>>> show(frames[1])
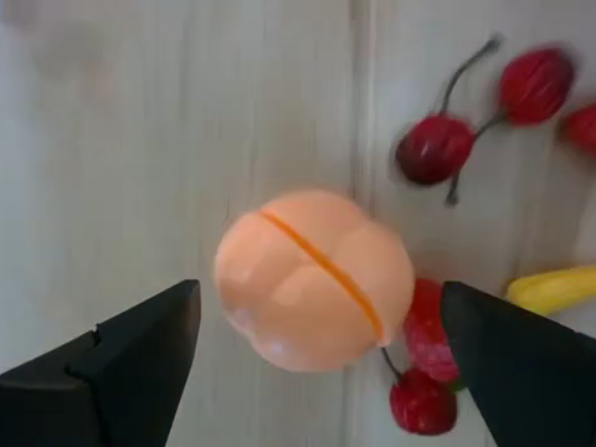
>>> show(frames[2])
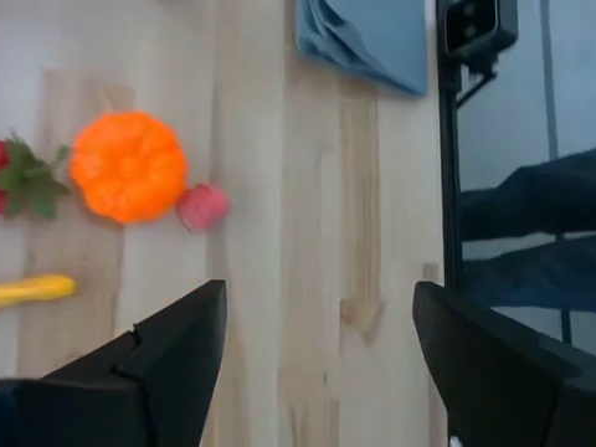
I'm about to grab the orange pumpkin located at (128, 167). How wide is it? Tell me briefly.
About 5.0 centimetres across.
